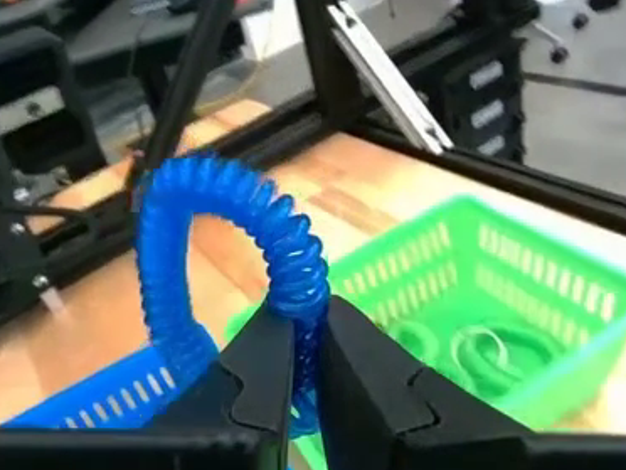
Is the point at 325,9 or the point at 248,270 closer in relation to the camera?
the point at 248,270

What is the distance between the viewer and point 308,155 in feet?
1.641

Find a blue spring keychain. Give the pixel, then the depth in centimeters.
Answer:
(286, 261), 9.4 centimeters

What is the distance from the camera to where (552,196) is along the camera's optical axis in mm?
377

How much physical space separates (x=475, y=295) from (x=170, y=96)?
0.262 m

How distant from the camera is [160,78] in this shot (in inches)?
31.15

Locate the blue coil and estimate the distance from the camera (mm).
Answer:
(295,312), 93 mm

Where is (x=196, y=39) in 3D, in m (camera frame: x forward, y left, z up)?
(0.405, 0.089, 0.149)

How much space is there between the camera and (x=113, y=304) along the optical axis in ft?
1.260

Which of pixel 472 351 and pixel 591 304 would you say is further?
pixel 472 351

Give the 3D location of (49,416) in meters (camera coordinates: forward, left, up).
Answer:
(0.240, 0.121, -0.084)

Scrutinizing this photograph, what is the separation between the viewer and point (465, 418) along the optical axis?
6.3 centimetres

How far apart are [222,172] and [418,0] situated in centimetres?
360.8

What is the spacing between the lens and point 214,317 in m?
0.351

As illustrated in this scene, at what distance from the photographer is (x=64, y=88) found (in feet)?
0.784

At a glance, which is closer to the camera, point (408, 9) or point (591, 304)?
point (591, 304)

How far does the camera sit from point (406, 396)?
0.067 metres

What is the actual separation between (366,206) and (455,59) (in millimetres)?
245
